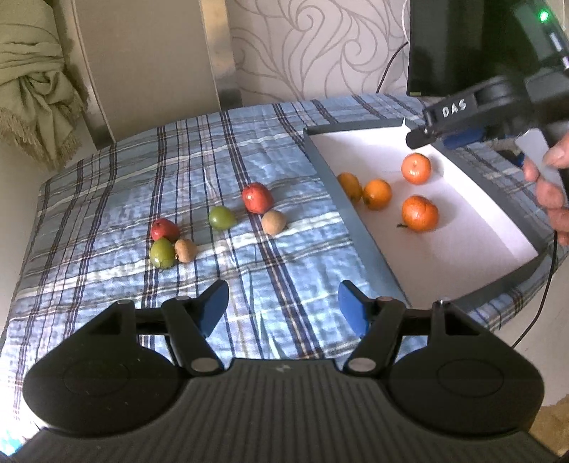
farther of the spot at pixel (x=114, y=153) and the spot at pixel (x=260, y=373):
The spot at pixel (x=114, y=153)
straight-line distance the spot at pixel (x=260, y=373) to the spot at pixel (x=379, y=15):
0.80 metres
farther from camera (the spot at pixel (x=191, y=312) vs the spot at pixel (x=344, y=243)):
The spot at pixel (x=344, y=243)
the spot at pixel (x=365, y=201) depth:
0.27 metres
